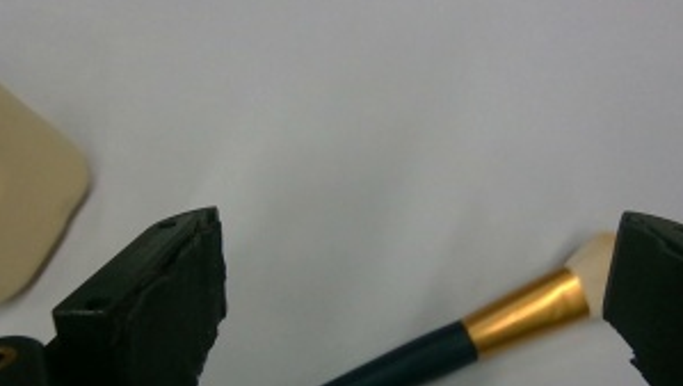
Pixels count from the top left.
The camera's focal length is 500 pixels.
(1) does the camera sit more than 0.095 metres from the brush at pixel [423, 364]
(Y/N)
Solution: Y
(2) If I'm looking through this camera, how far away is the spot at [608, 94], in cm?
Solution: 22.9 centimetres
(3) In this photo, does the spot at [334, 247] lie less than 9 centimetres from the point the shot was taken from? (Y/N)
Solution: N
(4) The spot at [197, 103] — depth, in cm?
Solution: 26.4 centimetres
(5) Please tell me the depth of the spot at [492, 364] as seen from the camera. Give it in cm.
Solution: 18.8 centimetres
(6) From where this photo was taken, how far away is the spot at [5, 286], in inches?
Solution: 8.6 inches
